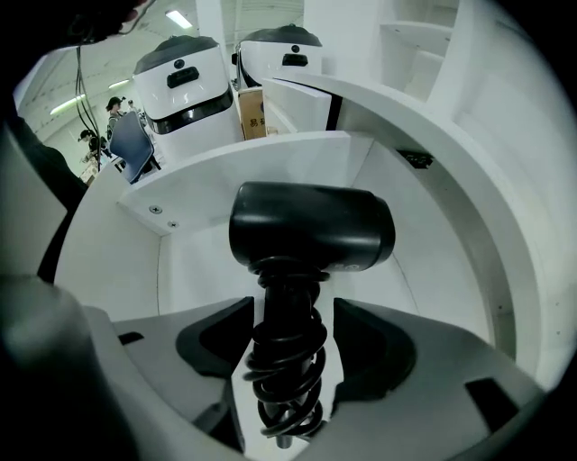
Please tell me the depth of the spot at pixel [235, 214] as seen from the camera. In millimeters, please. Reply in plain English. The estimated depth of the spot at pixel [235, 214] from the camera is 90 millimeters.
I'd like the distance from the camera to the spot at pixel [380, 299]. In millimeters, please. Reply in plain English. The camera's distance to the spot at pixel [380, 299] comes out to 131 millimeters.
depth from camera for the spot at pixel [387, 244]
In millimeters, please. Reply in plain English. From the lens, the spot at pixel [387, 244] is about 91 millimeters away.
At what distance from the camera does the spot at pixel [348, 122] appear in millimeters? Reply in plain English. Looking through the camera, the spot at pixel [348, 122] is about 128 millimeters away.
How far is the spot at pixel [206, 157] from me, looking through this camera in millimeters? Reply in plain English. From the lens, the spot at pixel [206, 157] is about 99 millimeters away.
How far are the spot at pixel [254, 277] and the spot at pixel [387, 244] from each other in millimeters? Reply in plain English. The 3D distance between the spot at pixel [254, 277] and the spot at pixel [387, 244] comes to 123 millimeters.
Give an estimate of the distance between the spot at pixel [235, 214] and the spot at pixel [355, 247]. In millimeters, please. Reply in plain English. The distance from the spot at pixel [235, 214] to the spot at pixel [355, 247] is 88 millimeters.
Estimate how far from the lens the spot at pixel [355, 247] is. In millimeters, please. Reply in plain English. Measured from the camera, the spot at pixel [355, 247] is 91 millimeters away.
